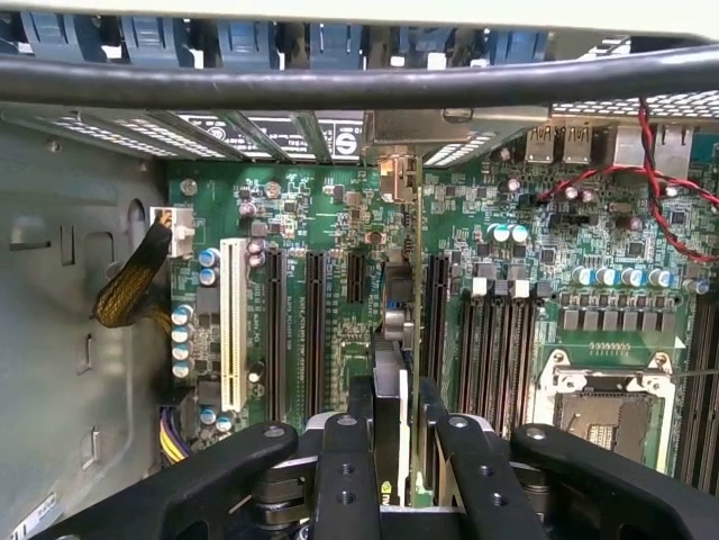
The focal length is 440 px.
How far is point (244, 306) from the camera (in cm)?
22.7
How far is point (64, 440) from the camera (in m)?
0.160
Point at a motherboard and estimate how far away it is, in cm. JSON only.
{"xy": [560, 303], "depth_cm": 23.2}
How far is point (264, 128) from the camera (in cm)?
14.7
